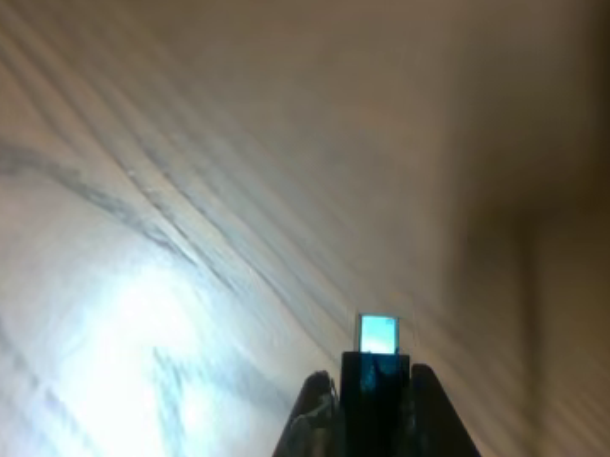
How far away does the spot at pixel (204,146) sit from the point where this was shot? Report lengths in millimetres.
=> about 188 mm
In this picture, how far from the camera is the spot at pixel (571,46)? Report lengths in millimetres.
=> about 174 mm
How much distance separates the camera from the spot at pixel (505,213)? Report lengths in millimetres.
=> about 180 mm
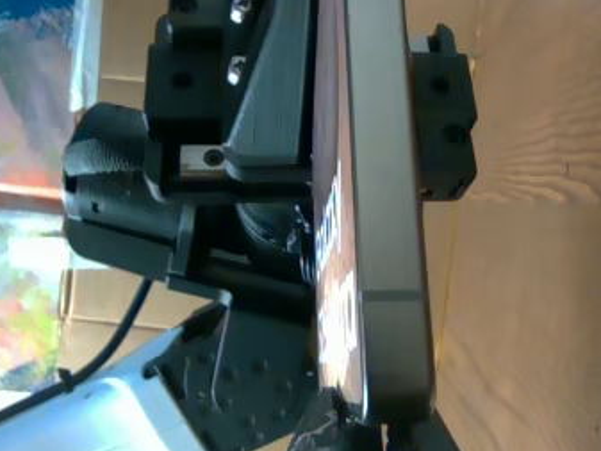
How far away does the spot at pixel (109,250) sit from the point where this was shot? Report lengths in millimetres.
=> about 260 mm
In this picture, how far from the camera is the spot at pixel (118,384)? Report lengths in millimetres.
=> about 258 mm
How much distance separates the camera from the spot at pixel (562,66)? Report lengths in millimetres.
=> about 468 mm
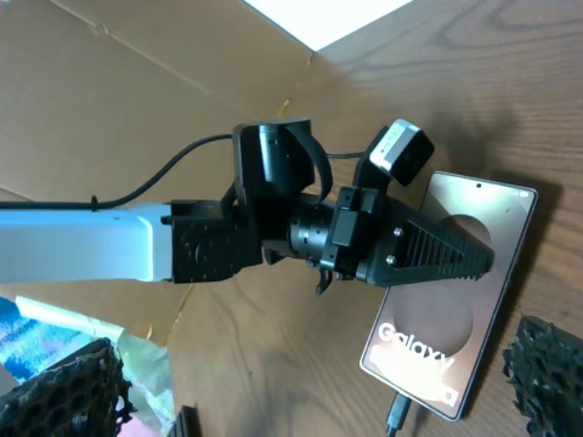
How far away does the spot at pixel (561,287) sit from the point where this was shot? Report lengths in millimetres.
=> about 235 mm
In this picture, how far from the camera is the spot at pixel (120,35)? Report lengths in millimetres.
=> about 808 mm
How much distance separates the camera from the spot at pixel (482,283)? Report lengths in millimetres.
=> about 272 mm
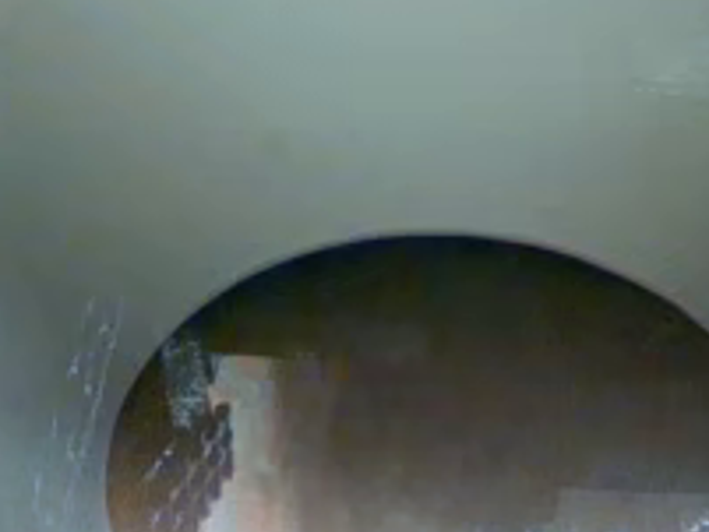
How far away does the spot at pixel (523,491) sit from the point where this was shot? Report lengths in millimetres.
=> about 75 mm
In this picture, how far from the camera is the spot at pixel (326,44)? Report lengths in millimetres.
=> about 64 mm
How much distance separates the camera from the spot at pixel (622,343)? Report lengths in millimetres.
=> about 70 mm
